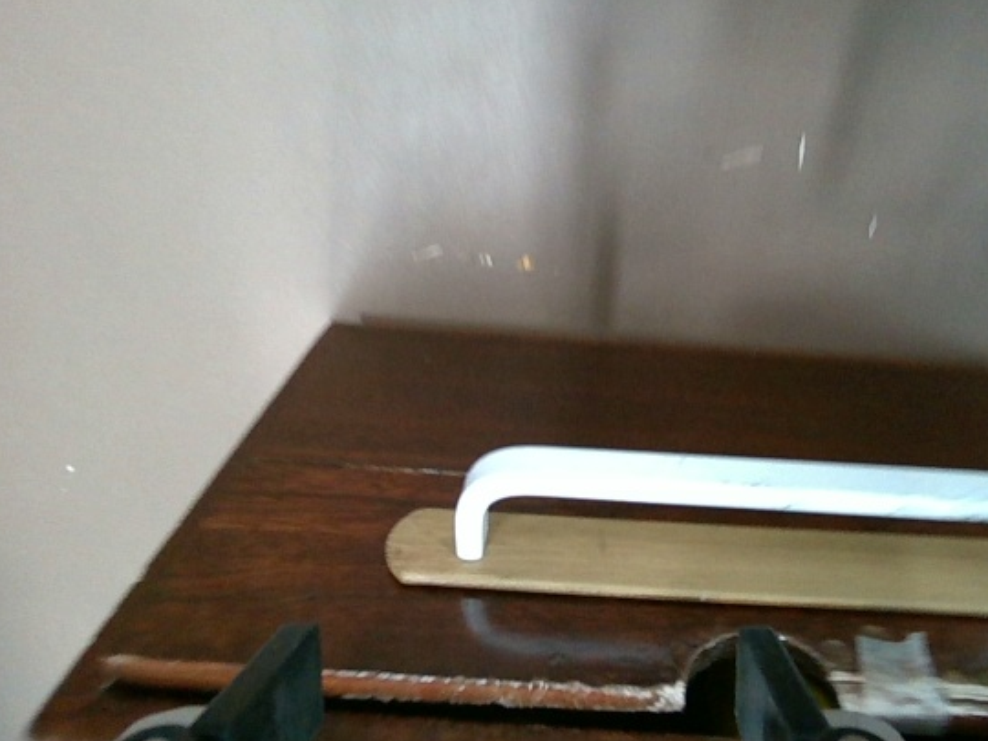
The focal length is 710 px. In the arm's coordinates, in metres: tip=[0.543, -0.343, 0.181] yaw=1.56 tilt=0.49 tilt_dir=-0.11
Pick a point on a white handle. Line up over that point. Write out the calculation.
White handle: pixel (518, 471)
Going straight down, the gripper lands at: (541, 544)
Error right in the image ≈ -0.005 m
Error up in the image ≈ 0.026 m
Image right, in the arm's axes = (cos(yaw), sin(yaw)) = (cos(1.56), sin(1.56)) = (0.011, 1.000)
Image up, in the arm's axes = (-sin(yaw), cos(yaw)) = (-1.000, 0.011)
Move = error right × image right + error up × image up = -0.005 × (0.011, 1.000) + 0.026 × (-1.000, 0.011) = (-0.026, -0.005) m
Target = tip + move = (0.543, -0.343) + (-0.026, -0.005) = (0.517, -0.348) m
Length of the move = √((-0.026)² + (-0.005)²) = 0.026 m
Lined up to begin with (within 0.02 m)? 0.026 ≥ 0.02, so no
